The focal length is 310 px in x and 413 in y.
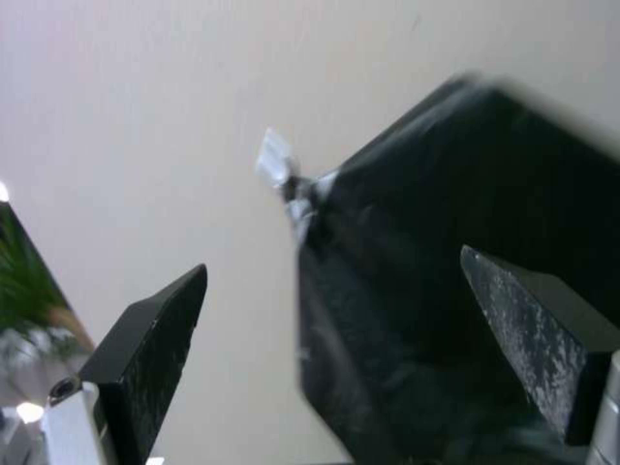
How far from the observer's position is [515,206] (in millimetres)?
214

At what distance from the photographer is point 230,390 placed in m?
0.478

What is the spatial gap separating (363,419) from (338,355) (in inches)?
2.02

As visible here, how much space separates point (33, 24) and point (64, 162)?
21.6 cm

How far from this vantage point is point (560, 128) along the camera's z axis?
0.199 meters

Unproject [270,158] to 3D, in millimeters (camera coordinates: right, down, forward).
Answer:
(-45, -65, 356)

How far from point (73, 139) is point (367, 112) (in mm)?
653

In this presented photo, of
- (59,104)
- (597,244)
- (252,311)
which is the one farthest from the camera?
(59,104)

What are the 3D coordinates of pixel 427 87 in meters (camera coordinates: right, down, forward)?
(0.097, -0.092, 0.259)

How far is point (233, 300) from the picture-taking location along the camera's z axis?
434mm

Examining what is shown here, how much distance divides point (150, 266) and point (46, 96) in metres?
0.423

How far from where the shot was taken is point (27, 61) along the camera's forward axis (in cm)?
71.0

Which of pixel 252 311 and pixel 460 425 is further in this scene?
pixel 252 311

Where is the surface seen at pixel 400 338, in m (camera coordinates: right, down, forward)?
(0.077, 0.066, 0.268)

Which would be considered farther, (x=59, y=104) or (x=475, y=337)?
(x=59, y=104)

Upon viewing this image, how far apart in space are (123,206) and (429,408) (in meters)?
0.564

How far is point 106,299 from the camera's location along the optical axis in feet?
2.251

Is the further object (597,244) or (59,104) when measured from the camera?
(59,104)

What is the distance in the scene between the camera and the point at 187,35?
400mm

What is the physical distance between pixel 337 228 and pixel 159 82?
1.101ft

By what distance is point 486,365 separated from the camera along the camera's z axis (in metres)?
0.234

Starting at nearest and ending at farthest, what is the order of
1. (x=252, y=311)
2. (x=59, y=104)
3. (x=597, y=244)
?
(x=597, y=244)
(x=252, y=311)
(x=59, y=104)

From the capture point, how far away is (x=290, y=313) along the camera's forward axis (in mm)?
382
